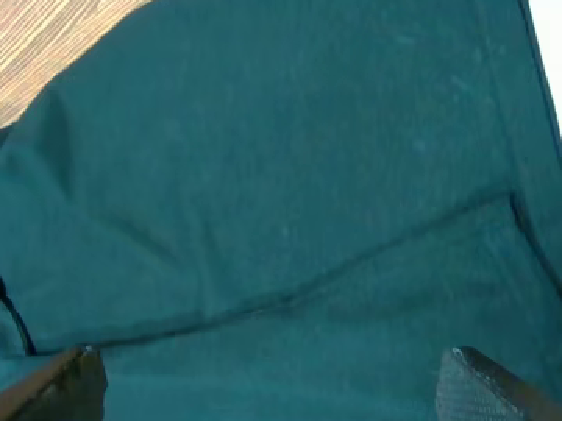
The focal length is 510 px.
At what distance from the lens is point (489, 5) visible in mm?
214

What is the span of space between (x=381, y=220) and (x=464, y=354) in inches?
6.56

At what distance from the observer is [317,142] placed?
0.856 ft

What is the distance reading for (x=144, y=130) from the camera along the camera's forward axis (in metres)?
0.32

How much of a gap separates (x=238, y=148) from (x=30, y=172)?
0.18 metres

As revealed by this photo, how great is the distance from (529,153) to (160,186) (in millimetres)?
209

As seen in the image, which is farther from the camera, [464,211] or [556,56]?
[464,211]

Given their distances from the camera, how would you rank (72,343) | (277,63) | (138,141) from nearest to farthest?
(277,63) < (138,141) < (72,343)

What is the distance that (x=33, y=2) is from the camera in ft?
1.20

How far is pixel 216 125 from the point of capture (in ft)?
0.94

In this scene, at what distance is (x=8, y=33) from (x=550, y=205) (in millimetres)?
396

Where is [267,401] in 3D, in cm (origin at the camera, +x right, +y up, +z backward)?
(-0.8, -11.1, -29.9)

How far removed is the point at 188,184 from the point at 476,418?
0.25 m

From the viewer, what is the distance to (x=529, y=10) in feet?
0.68

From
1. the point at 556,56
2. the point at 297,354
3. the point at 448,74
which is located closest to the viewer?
the point at 556,56

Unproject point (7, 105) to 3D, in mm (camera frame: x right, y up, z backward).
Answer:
(-222, 85, -400)

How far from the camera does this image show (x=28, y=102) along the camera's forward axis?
0.39 m

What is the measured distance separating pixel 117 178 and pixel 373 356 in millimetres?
198

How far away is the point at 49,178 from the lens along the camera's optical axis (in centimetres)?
36.4

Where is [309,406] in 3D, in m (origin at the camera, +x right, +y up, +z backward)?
(0.016, -0.108, -0.285)

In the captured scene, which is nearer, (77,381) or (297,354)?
(77,381)

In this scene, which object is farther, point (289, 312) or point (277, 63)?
point (289, 312)

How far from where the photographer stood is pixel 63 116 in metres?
0.35
